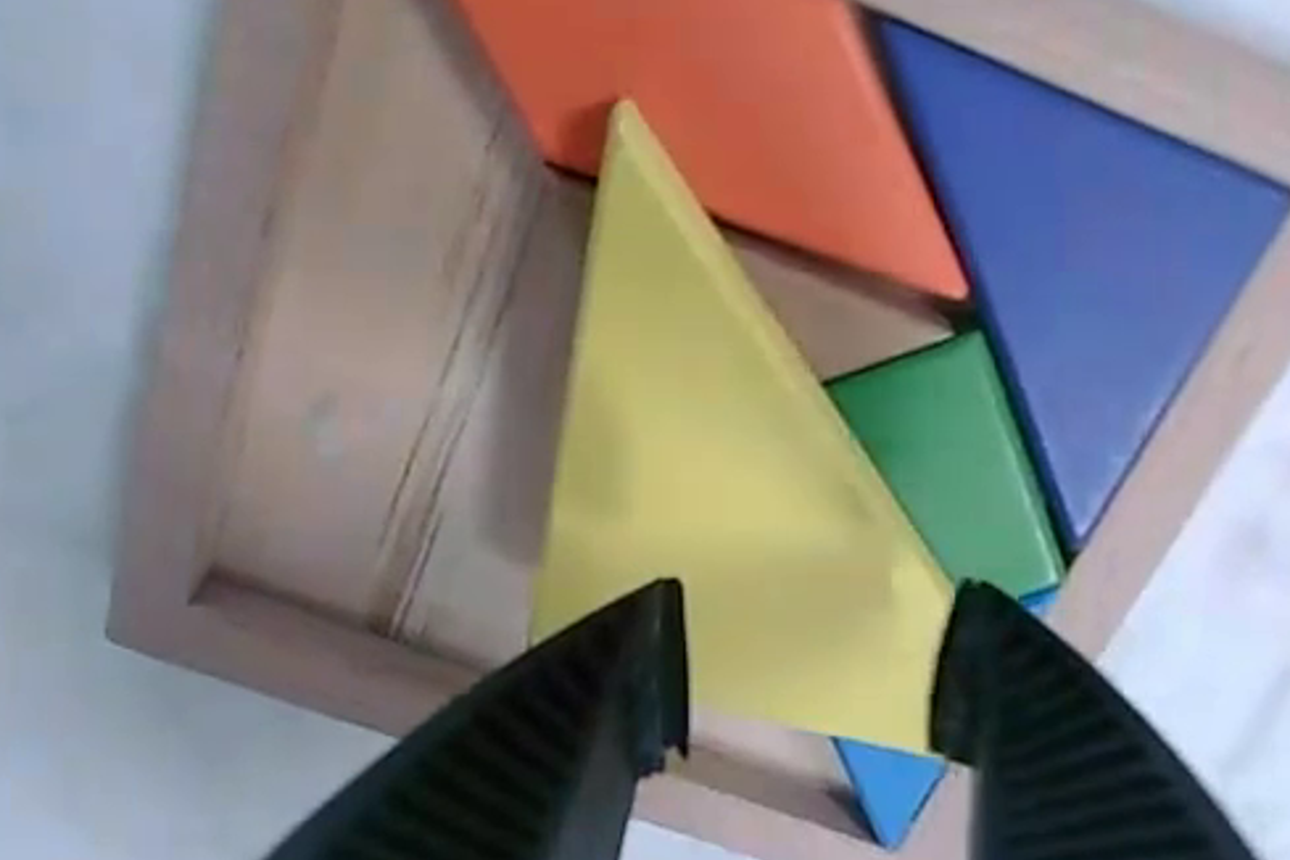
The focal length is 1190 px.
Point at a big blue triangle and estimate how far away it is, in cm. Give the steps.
Pixel: (1093, 259)
Edges: (971, 286), (1268, 177)
Apparent size = sqrt((1268 - 971)^2 + (286 - 177)^2) = 316 px
Real size: about 3.2 cm
Distance = focal length * real size / apparent size = 1190 * 3.2 / 316 = 12.1 cm
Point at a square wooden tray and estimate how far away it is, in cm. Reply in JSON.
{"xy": [275, 204], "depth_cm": 13.6}
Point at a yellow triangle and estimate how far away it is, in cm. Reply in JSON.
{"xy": [697, 468], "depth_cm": 13.5}
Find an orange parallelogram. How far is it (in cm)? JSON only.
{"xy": [671, 46], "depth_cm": 12.1}
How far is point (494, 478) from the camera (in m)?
0.152
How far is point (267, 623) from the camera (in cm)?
16.0
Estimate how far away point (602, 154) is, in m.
0.126
